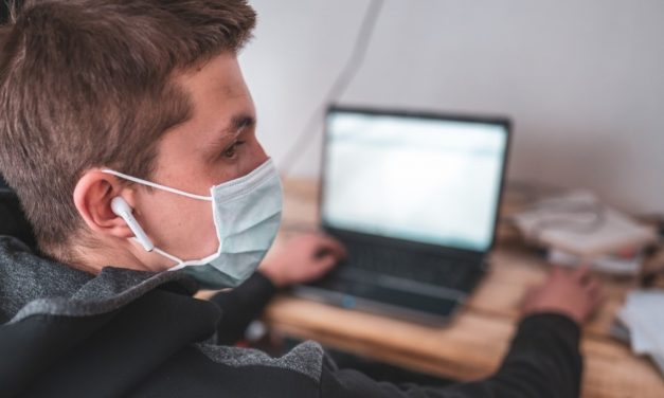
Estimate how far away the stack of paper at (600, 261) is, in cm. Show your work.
Opposite edges: (546, 258), (641, 267)
True size ≈ 20.0 cm
Apparent size = √((641 - 546)² + (267 - 258)²) = 95 px
Focal length ≈ 590 px
Distance = focal length · true size / apparent size = 590 · 20.0 / 95 = 124.2 cm
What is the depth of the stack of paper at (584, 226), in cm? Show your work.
Opposite edges: (528, 207), (653, 240)
True size ≈ 28.9 cm
Apparent size = √((653 - 528)² + (240 - 207)²) = 129 px
Distance = focal length · true size / apparent size = 590 · 28.9 / 129 = 132.2 cm
